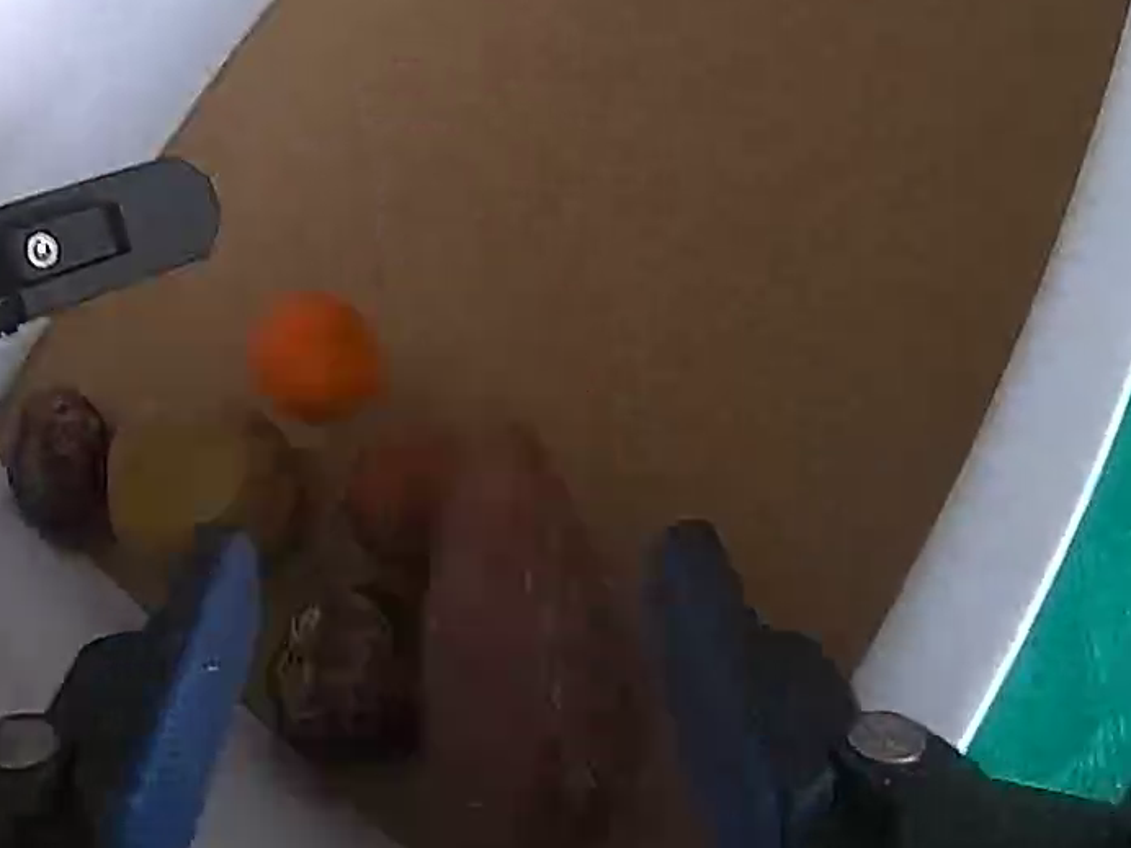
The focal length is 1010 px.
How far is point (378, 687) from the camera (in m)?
0.204
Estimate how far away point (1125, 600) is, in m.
0.161
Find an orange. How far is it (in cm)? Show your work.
Pixel: (316, 357)
Edges: (316, 291), (316, 422)
Apparent span = 422 - 291 = 131 px
Real span ≈ 3.2 cm
Distance from the camera = focal length * real span / apparent span = 1010 * 3.2 / 131 = 24.7 cm
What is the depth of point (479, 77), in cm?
29.4
